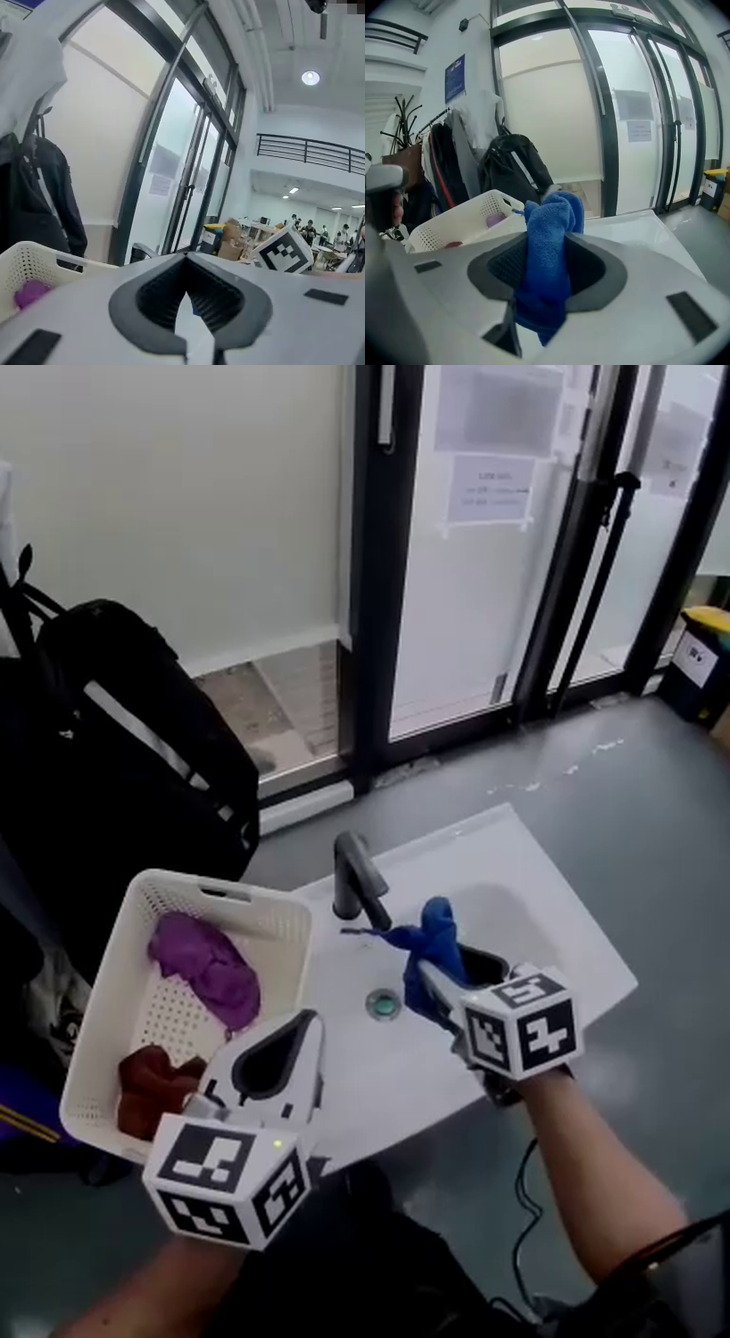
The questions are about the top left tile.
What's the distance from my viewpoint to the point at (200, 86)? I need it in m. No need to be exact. Around 1.61m.
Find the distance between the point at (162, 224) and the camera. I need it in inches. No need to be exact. Around 65in.
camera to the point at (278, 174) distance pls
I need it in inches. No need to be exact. Around 142in.
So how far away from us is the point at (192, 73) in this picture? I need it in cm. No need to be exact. Around 142cm.
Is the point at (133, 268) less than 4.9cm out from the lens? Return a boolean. False
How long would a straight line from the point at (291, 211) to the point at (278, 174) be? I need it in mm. Around 1798mm.
